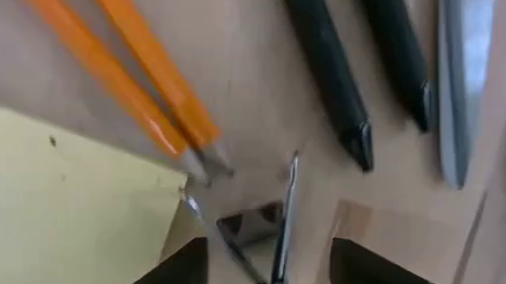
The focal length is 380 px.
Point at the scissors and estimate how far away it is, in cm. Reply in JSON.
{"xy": [455, 86], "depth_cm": 10.7}
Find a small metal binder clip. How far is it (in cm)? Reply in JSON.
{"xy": [260, 247], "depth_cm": 11.4}
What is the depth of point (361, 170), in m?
0.112
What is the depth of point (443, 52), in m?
0.107
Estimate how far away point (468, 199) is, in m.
0.115
